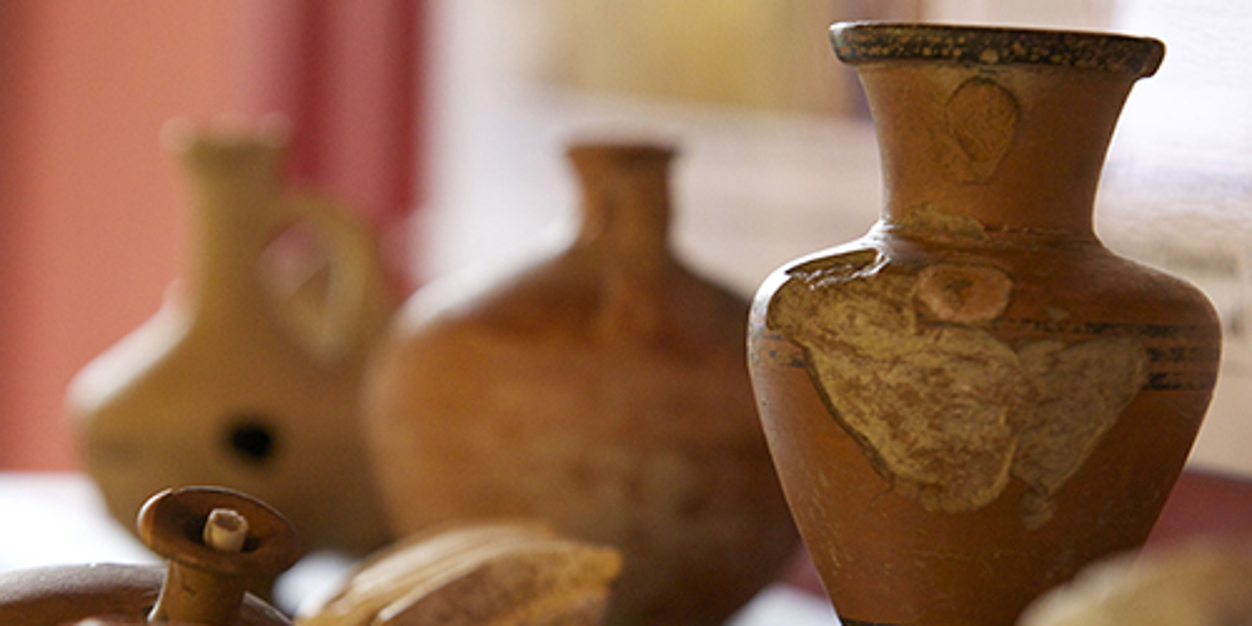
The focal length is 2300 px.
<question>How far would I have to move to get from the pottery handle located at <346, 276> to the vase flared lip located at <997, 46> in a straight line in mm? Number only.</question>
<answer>508</answer>
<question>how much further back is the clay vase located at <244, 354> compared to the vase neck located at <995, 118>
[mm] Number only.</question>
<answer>365</answer>
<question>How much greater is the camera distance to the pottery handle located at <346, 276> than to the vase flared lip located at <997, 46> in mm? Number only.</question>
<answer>461</answer>
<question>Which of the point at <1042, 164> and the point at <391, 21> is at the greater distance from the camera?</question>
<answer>point at <391, 21></answer>
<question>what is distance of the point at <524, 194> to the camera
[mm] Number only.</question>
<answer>1124</answer>
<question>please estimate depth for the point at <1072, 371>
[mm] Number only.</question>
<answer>528</answer>
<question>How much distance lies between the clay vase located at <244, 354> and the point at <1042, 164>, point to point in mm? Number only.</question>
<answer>443</answer>
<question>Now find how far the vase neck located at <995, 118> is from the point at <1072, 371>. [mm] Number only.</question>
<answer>65</answer>
